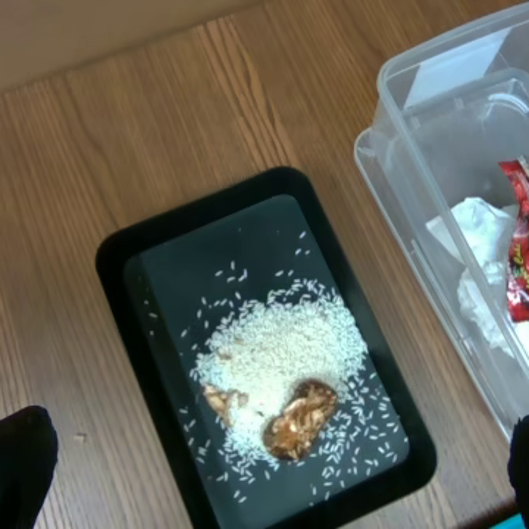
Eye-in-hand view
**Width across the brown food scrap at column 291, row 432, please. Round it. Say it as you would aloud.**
three centimetres

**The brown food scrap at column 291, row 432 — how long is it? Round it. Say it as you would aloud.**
seven centimetres

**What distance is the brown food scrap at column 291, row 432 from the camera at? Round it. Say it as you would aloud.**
thirty-eight centimetres

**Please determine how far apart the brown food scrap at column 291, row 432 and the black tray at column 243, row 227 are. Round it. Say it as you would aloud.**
eighteen centimetres

